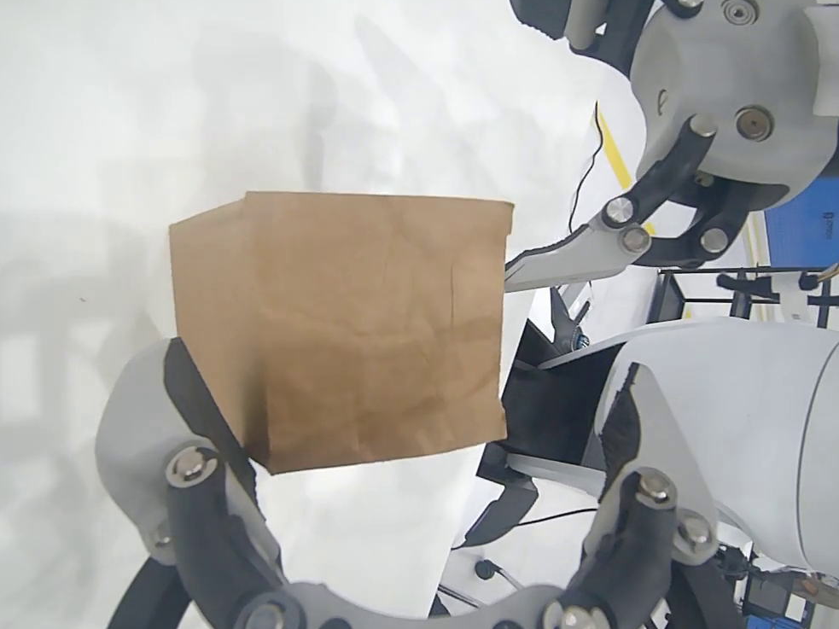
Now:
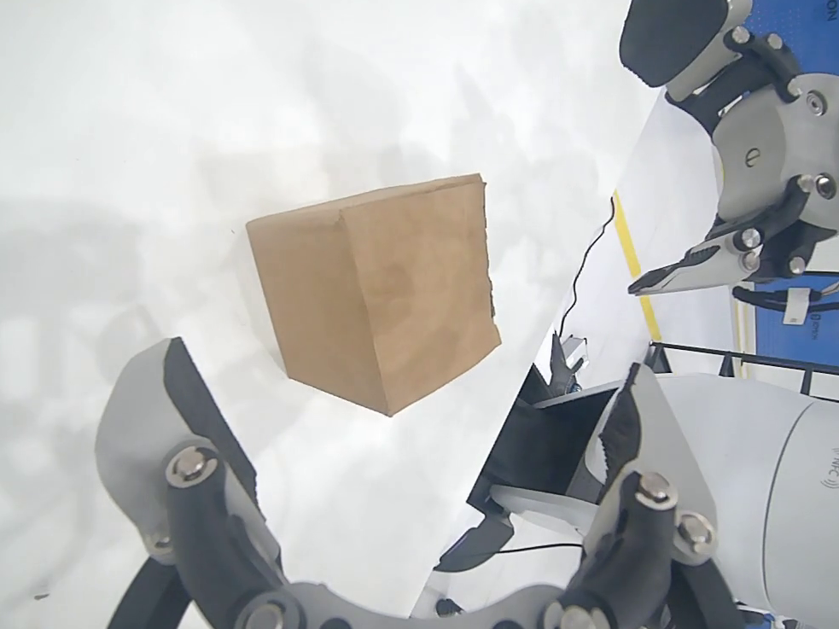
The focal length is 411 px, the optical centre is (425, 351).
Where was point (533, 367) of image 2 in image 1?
[529, 325]
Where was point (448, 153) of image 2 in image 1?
[365, 127]
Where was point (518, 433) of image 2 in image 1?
[527, 398]
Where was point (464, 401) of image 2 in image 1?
hidden
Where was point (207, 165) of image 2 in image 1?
[28, 225]
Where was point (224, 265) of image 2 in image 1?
[85, 340]
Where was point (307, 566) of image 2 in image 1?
out of view
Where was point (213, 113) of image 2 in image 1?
[20, 156]
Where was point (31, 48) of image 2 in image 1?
out of view
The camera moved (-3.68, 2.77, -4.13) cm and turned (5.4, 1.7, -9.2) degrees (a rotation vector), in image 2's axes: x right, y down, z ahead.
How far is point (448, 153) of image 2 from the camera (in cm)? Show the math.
In image 1: (365, 127)
Lens distortion: small
Without the rotation = (365, 127) rotated by (-5.4, -1.7, 9.2) degrees = (388, 167)
Parallax in x = 388 - 448 = -60 px
Pixels from centre = 388 - 425 = -37 px
Depth = (focal length * move right - pixels from centre * move ahead) / parallax = (411 * (-3.68) - (-37) * (-4.13)) / (-60) = (-1512.48 - 152.81) / (-60) = -1665.29 / (-60) = 27.8 cm
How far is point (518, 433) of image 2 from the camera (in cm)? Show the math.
In image 1: (527, 398)
Lens distortion: small
Without the rotation = (527, 398) rotated by (-5.4, -1.7, 9.2) degrees = (504, 452)
Parallax in y = 452 - 433 = 19 px
Pixels from centre = 452 - 351 = 101 px
Depth = (focal length * move down - pixels from centre * move ahead) / parallax = (411 * 2.77 - 101 * (-4.13)) / 19 = (1138.47 - (-417.13)) / 19 = 1555.6 / 19 = 81.9 cm
